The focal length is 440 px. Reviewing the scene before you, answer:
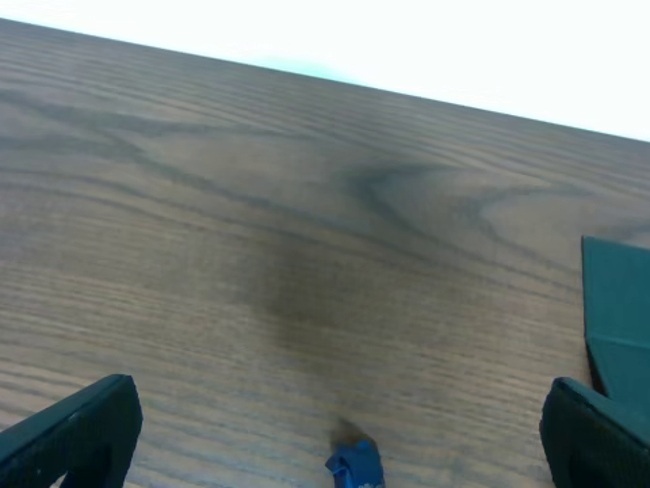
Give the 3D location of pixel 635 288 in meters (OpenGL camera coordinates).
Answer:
(0.226, -0.032, -0.310)

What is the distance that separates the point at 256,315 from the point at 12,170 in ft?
0.702

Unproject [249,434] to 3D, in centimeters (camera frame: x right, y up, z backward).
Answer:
(-4.5, -11.4, -26.3)

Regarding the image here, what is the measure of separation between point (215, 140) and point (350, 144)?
0.105m

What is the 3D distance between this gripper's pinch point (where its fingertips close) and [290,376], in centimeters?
19.1

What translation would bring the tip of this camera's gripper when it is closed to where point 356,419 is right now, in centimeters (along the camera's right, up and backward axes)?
(1.8, -7.4, -17.4)

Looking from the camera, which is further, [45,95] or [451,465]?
[45,95]

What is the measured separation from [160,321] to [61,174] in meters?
0.141

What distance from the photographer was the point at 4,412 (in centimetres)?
26.3

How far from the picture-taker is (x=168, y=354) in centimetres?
28.0

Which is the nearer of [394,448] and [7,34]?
[394,448]

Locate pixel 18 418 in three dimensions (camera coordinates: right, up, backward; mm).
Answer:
(-181, -103, -262)

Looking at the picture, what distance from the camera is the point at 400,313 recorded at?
29.7 cm

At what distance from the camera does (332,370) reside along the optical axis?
0.280 m

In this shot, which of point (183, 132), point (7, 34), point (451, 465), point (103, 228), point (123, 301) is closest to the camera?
point (451, 465)

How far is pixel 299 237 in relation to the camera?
31.6 centimetres

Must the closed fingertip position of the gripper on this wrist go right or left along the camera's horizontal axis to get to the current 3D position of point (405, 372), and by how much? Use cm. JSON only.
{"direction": "right", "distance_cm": 5.0}

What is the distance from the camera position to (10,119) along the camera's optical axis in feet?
1.137

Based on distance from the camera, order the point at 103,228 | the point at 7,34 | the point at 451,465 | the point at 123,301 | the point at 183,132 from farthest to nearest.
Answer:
the point at 7,34 > the point at 183,132 > the point at 103,228 > the point at 123,301 > the point at 451,465

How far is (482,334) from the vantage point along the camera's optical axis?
0.294 meters

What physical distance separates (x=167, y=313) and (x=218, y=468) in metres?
0.100

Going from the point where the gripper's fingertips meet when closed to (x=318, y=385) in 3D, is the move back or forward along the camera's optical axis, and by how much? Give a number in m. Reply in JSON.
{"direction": "forward", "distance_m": 0.181}

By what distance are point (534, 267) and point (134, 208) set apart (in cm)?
29.3

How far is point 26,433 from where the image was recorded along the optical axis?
0.068 metres

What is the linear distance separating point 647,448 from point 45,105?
421 mm

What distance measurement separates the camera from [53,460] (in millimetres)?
70

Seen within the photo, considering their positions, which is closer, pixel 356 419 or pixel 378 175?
pixel 356 419
